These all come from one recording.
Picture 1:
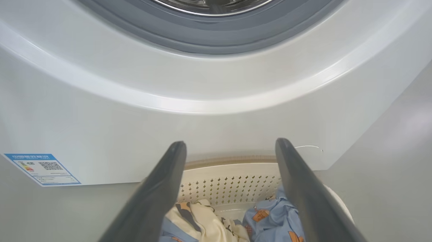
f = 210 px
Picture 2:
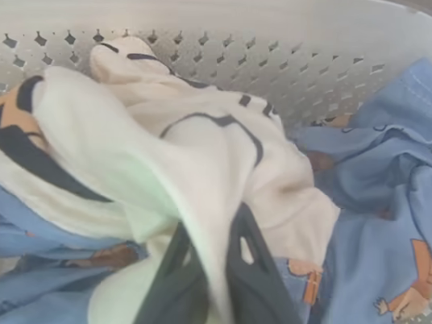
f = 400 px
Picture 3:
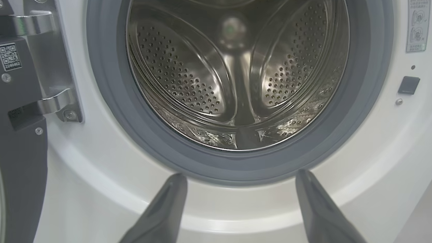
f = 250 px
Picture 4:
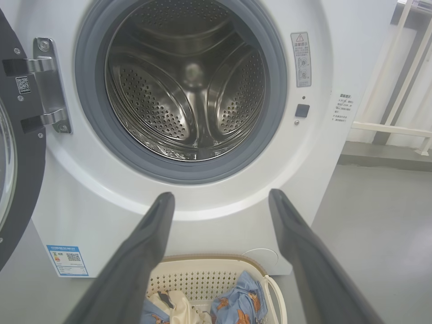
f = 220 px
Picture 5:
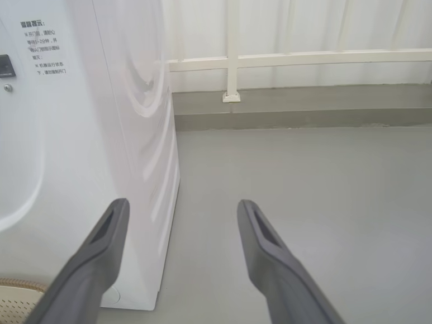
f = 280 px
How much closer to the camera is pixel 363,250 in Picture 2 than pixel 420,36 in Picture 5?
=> 97.4 cm.
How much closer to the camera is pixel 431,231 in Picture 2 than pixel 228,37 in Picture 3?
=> 43.2 cm.
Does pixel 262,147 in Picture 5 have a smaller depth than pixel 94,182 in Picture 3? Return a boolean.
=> False
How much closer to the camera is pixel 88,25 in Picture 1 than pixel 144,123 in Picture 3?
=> 11.6 cm.
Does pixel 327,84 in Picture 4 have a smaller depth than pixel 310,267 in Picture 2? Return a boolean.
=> False
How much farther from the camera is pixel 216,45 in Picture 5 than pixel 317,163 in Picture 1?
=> 75.7 cm.
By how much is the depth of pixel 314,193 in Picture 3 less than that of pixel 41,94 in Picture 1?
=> 15.9 cm.
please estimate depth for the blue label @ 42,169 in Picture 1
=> Approx. 35.9 cm.
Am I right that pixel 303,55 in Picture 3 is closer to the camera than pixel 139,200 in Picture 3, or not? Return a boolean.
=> False
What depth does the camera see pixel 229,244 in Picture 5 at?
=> Approx. 65.9 cm.
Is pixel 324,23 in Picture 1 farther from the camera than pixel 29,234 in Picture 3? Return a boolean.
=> False
